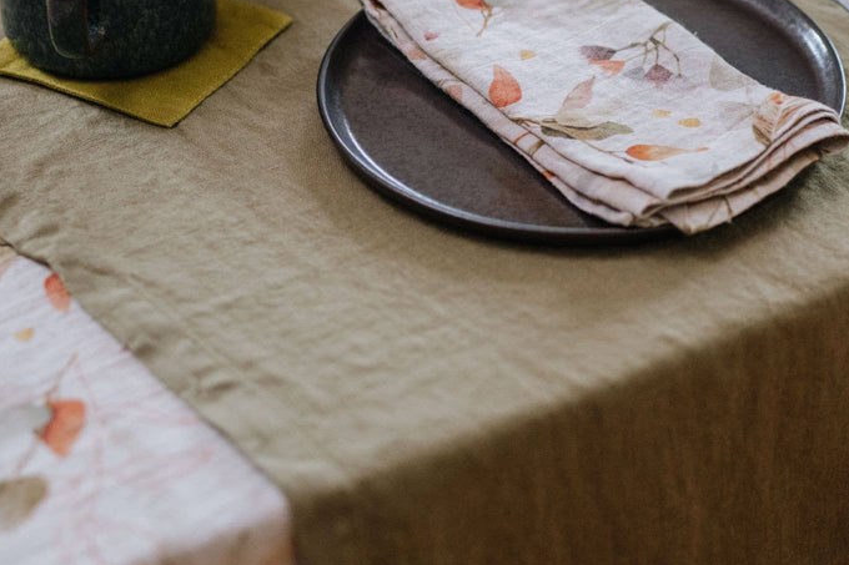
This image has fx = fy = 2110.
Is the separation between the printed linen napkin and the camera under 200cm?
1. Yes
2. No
1
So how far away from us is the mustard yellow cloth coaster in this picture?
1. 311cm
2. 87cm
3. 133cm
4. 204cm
2
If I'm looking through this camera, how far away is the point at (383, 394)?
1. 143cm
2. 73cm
2
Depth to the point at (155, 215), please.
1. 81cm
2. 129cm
1
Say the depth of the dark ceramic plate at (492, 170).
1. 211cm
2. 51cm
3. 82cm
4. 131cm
3
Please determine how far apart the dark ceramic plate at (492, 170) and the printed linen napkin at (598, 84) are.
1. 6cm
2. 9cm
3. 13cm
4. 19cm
1
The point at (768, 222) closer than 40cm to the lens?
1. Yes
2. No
2
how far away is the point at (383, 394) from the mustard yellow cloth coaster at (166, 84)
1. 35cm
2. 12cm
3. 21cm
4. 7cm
3
